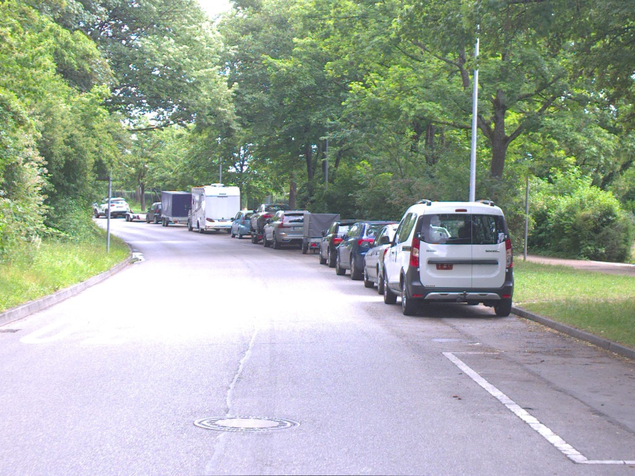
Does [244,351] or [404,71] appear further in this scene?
[404,71]

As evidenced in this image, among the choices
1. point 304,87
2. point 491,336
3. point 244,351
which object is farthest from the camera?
point 304,87

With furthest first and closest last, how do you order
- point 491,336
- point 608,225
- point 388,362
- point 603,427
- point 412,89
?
point 608,225, point 412,89, point 491,336, point 388,362, point 603,427

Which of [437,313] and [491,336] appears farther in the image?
[437,313]

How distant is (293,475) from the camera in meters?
8.12

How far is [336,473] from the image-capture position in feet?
27.1

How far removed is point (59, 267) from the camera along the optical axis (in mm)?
27411

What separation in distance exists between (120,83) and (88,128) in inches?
353

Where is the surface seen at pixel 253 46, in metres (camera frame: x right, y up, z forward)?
(-2.92, 8.70, 62.08)

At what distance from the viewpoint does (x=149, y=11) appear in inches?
2017

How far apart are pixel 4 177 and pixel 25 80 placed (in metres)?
4.16

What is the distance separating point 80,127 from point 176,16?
57.8 ft

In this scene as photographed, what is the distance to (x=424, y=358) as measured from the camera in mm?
14985

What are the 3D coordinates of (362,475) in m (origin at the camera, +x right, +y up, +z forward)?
(0.27, -1.41, 8.12)

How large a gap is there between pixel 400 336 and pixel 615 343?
2.96m

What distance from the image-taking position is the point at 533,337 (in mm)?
17961

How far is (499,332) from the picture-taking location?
61.4 ft

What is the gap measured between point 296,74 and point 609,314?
3448cm

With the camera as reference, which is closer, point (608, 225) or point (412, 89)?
point (412, 89)

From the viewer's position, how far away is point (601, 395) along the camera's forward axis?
1205 centimetres

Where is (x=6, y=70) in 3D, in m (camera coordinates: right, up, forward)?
(-5.04, 2.69, 22.00)

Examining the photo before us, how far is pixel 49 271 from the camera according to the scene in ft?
84.5

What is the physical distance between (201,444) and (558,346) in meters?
8.39
